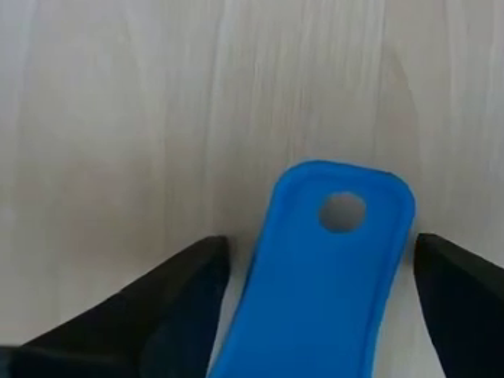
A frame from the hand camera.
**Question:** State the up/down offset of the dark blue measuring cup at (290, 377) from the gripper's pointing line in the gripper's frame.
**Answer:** 0.9 inches down.

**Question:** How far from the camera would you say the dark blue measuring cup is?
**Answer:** 4.1 inches.

